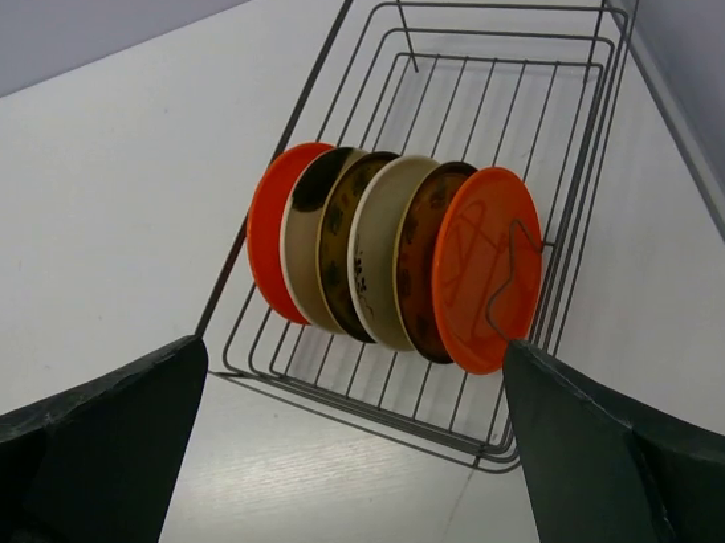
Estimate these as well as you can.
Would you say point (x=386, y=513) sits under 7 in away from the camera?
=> no
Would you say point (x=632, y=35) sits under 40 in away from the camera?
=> yes
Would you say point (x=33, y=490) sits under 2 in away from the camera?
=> no
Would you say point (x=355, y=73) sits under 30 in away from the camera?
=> yes
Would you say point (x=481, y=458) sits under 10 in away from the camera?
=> no
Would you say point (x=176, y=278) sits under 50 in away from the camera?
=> yes
